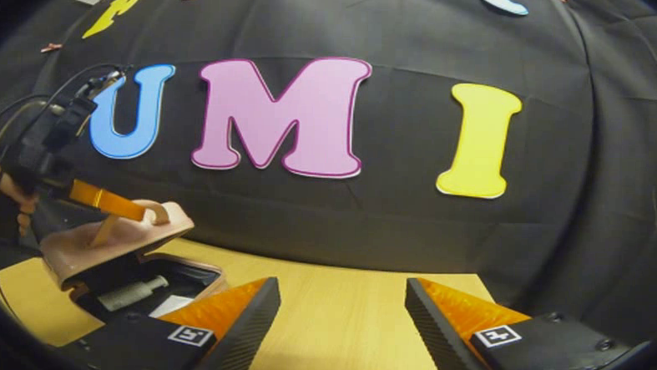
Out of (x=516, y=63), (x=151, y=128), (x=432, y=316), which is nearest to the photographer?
(x=432, y=316)

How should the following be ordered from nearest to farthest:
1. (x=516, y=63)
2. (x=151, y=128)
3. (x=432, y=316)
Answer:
(x=432, y=316) → (x=516, y=63) → (x=151, y=128)

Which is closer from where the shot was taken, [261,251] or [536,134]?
[536,134]

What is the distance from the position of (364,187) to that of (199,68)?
48.2 cm

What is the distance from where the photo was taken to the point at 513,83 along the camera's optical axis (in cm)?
39.2

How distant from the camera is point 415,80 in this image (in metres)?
0.424

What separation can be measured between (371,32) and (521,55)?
37.0 centimetres

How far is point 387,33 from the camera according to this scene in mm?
398

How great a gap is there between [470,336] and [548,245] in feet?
2.471

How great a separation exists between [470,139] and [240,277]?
24.87 inches

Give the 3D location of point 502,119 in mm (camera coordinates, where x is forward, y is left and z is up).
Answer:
(422, -369, 166)

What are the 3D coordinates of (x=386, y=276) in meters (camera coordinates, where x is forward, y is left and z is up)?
(0.573, -0.140, -0.252)

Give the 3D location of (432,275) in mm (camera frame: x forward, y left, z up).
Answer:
(575, -266, -263)

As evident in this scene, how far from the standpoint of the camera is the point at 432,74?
0.416 metres

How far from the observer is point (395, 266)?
1.901ft

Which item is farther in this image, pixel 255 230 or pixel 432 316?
pixel 255 230

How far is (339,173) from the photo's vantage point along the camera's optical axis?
0.503 m

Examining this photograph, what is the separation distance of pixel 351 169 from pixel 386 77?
0.220 metres

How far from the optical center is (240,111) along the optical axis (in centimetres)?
47.3

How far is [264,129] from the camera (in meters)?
0.483

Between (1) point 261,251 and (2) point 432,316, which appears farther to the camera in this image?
(1) point 261,251

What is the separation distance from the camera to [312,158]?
49.6 cm

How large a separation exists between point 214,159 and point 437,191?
0.487 meters
